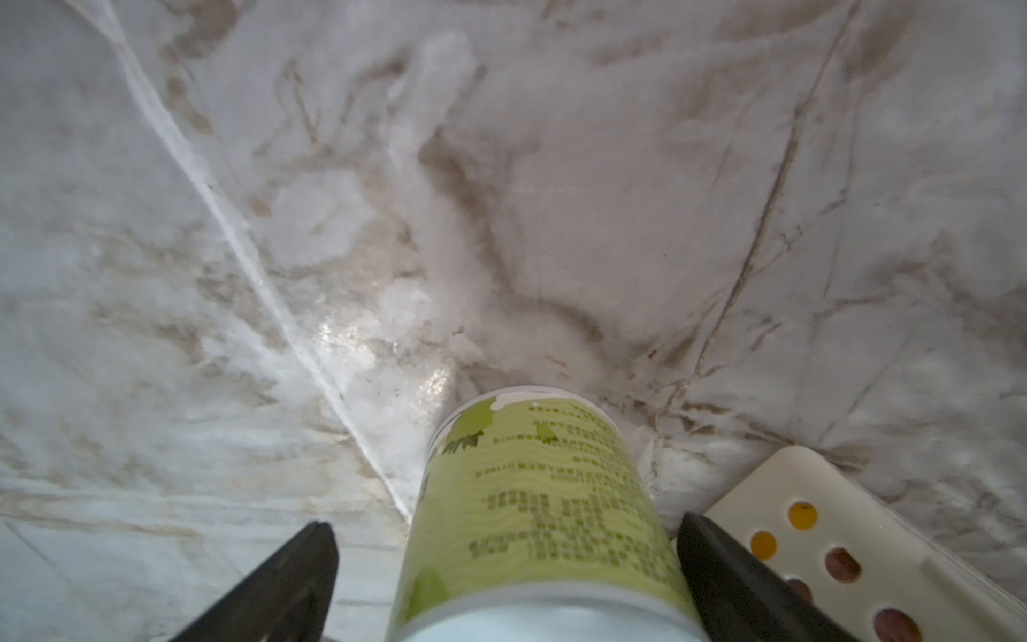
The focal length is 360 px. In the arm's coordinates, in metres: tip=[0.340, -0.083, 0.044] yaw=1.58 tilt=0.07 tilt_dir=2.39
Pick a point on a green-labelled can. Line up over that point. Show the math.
Green-labelled can: at (533, 516)
Where the gripper would land: (503, 447)
Gap right in the image ≈ 0.004 m
Gap up in the image ≈ 0.027 m (as if seen from straight overhead; perspective puts the point's pixel below the landing spot)
Image right, in the arm's axes = (cos(yaw), sin(yaw)) = (cos(1.58), sin(1.58)) = (-0.009, 1.000)
Image up, in the arm's axes = (-sin(yaw), cos(yaw)) = (-1.000, -0.009)
Move = gap right × image right + gap up × image up = 0.004 × (-0.009, 1.000) + 0.027 × (-1.000, -0.009) = (-0.027, 0.004) m
Target = tip + move = (0.340, -0.083) + (-0.027, 0.004) = (0.313, -0.079) m
Distance to move = √((-0.027)² + 0.004²) = 0.027 m
Lined up before moving (within 0.02 m)? 0.027 ≥ 0.02, so no
